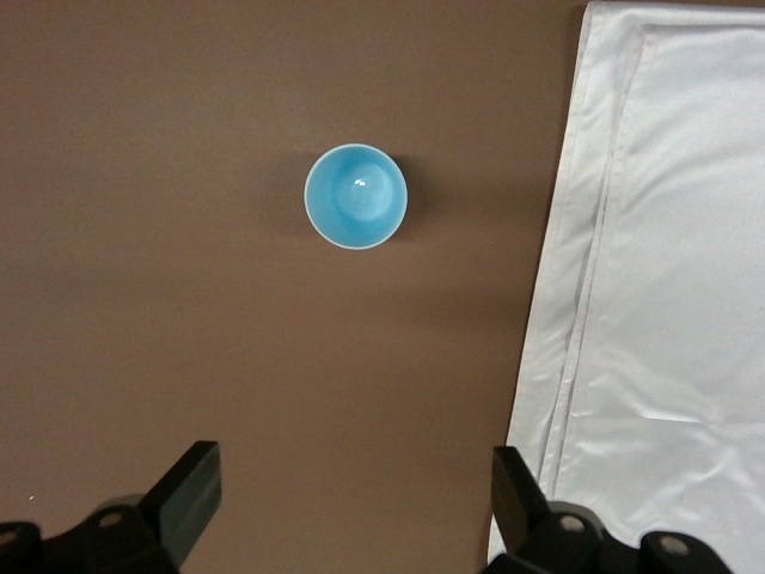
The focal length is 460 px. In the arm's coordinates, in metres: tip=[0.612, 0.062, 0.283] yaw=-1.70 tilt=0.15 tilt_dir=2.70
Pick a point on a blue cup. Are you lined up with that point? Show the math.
Blue cup: at (355, 196)
Going straight down, the gripper lands at: (389, 289)
Gap right in the picture ≈ -0.028 m
Gap up in the picture ≈ 0.087 m
Picture right, in the arm's axes = (cos(yaw), sin(yaw)) = (cos(-1.70), sin(-1.70)) = (-0.129, -0.992)
Picture up, in the arm's axes = (-sin(yaw), cos(yaw)) = (0.992, -0.129)
Move = gap right * picture right + gap up * picture up = -0.028 * (-0.129, -0.992) + 0.087 * (0.992, -0.129) = (0.090, 0.017) m
Goal = tip + move = (0.612, 0.062) + (0.090, 0.017) = (0.702, 0.079) m
Length of the move = sqrt(0.090^2 + 0.017^2) = 0.092 m
Lined up (within 0.02 m)? 0.092 >= 0.02, so no
